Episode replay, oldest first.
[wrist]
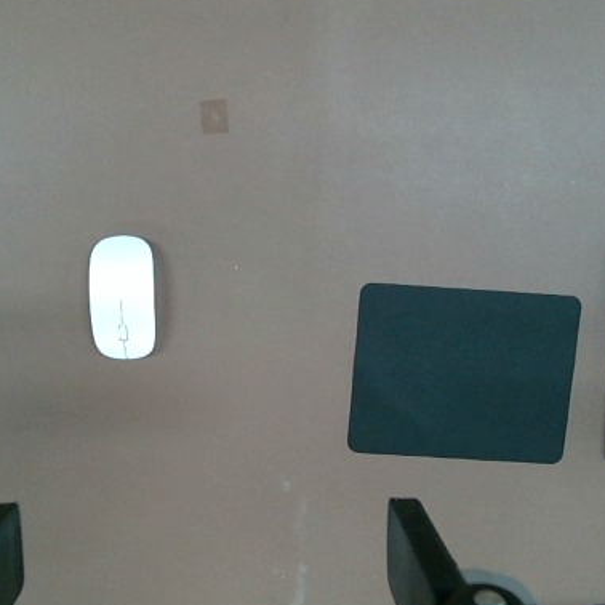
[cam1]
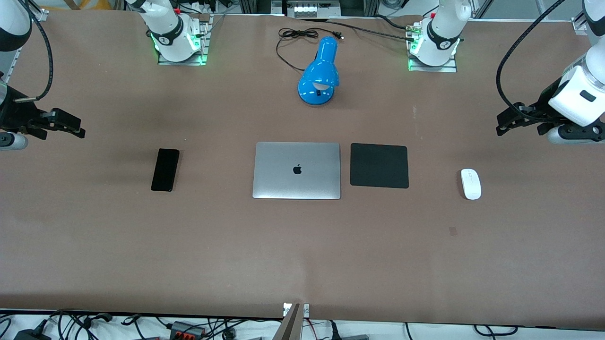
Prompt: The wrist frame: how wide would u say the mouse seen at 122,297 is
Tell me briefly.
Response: About 5.9 centimetres.

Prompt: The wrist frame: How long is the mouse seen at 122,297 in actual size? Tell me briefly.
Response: Somewhere around 11.3 centimetres.

